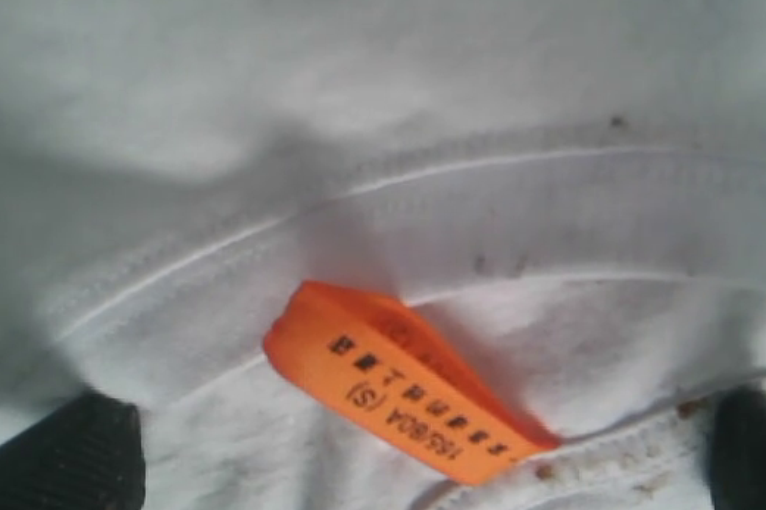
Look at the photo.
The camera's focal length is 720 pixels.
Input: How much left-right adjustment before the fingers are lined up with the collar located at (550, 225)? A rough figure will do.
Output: Right: 16 mm.
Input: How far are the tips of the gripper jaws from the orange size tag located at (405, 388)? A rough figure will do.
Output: 20 mm.
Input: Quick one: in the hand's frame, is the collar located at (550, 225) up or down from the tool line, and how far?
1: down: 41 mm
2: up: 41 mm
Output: 2: up: 41 mm
